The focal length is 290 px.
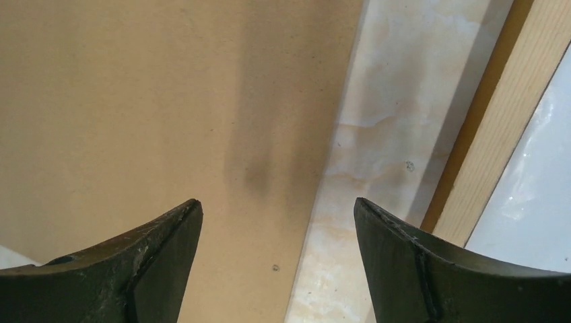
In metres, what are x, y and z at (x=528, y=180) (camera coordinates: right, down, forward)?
(0.109, 0.008, 0.129)

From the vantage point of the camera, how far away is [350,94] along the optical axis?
140 millimetres

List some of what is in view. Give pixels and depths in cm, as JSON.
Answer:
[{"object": "frame rail", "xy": [512, 114], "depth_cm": 11.0}]

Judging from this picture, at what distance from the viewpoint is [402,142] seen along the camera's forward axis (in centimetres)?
14.0

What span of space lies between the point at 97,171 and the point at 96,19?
0.10m

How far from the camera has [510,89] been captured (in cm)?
10.7

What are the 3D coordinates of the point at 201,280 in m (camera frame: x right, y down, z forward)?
(-0.064, 0.089, 0.219)

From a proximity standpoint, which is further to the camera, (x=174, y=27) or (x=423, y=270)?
(x=174, y=27)

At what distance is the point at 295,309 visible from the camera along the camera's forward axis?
20.0cm

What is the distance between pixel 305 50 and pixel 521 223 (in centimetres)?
13.2

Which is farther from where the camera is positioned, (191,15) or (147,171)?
(147,171)

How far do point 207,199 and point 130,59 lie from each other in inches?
3.77

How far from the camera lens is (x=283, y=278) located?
0.19 m

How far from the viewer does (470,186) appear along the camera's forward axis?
0.12 meters

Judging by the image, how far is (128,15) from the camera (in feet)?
0.53

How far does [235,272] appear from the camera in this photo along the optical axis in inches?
8.08

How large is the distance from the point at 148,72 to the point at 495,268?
7.16 inches

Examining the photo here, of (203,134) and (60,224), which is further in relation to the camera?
(60,224)
